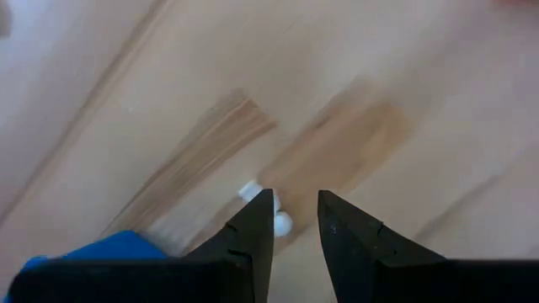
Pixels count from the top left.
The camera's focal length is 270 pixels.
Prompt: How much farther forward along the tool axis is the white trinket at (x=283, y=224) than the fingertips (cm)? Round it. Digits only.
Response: 3

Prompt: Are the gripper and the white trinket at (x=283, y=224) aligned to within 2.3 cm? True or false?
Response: False.

